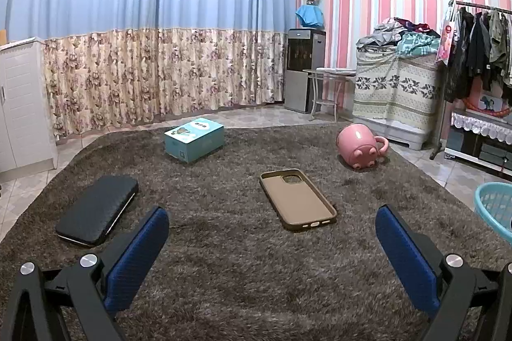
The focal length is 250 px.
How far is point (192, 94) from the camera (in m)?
2.608
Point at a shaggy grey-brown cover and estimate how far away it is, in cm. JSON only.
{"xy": [238, 270], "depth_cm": 23.0}
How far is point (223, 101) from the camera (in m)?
2.877
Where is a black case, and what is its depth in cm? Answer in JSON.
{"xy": [98, 208], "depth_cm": 28.3}
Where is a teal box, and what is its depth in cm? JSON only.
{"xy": [193, 139], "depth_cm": 45.9}
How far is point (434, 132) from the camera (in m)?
1.997
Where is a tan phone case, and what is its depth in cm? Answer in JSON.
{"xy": [297, 198], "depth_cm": 36.6}
